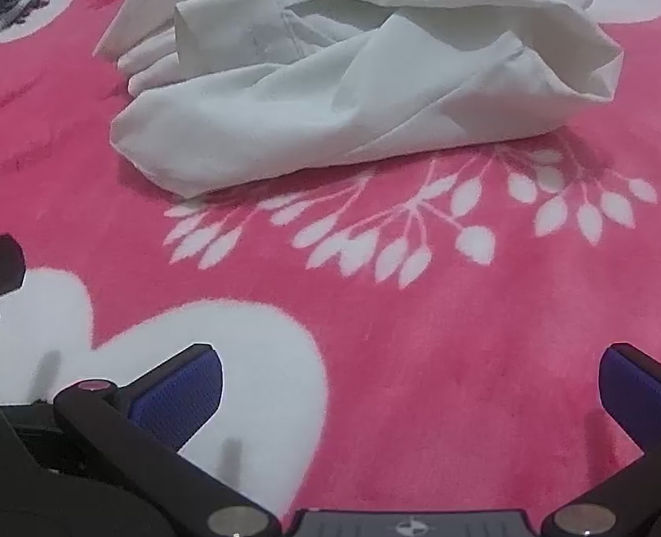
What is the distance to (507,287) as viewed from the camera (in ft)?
0.639

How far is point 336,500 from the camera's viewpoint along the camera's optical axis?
15.5 centimetres

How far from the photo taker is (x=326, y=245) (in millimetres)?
224

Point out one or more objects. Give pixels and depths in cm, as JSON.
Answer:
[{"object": "white garment", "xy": [355, 53], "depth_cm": 24.8}]

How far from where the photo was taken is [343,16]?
25.5 cm

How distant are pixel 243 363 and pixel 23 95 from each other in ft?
1.002

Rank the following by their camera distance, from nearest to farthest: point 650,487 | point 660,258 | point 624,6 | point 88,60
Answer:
1. point 650,487
2. point 660,258
3. point 624,6
4. point 88,60

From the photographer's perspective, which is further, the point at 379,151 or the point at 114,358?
the point at 379,151

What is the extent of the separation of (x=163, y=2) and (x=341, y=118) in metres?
0.145

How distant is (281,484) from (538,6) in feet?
0.633

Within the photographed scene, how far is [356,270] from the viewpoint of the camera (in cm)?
21.3

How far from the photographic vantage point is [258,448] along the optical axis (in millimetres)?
171

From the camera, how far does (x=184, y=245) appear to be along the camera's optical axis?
23.8 cm

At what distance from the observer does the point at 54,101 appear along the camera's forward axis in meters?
0.356

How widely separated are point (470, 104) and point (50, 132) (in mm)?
245

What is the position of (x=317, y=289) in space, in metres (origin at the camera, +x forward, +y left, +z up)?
(0.211, 0.005, -0.007)

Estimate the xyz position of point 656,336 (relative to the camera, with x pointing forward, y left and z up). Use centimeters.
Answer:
(16.8, -10.3, -2.4)

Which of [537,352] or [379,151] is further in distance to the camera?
[379,151]
